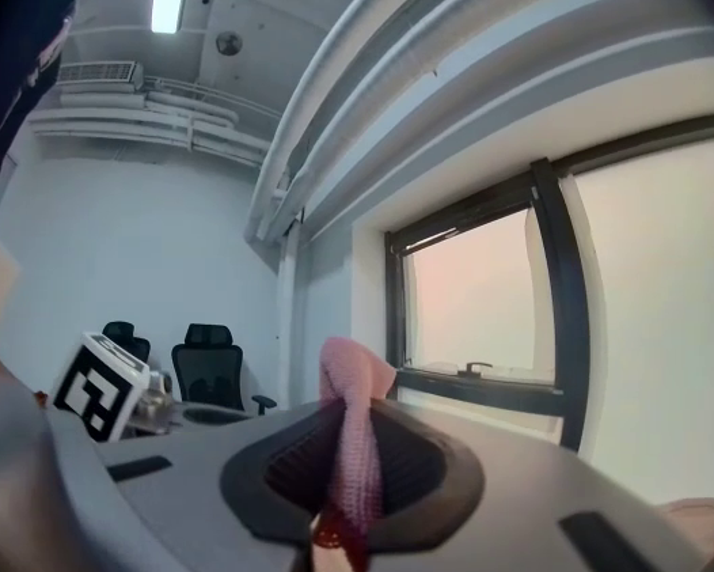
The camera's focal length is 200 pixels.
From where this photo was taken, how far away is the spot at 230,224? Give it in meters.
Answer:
1.722 meters from the camera.
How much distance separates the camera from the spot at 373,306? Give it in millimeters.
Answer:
1166 millimeters.
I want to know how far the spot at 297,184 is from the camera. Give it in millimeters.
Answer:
It's about 1118 millimeters away.
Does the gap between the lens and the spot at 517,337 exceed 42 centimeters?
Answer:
Yes
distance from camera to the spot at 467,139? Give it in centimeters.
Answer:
60.4 centimeters, roughly.
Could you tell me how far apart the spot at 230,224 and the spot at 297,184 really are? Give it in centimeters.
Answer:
About 104.3 centimeters.
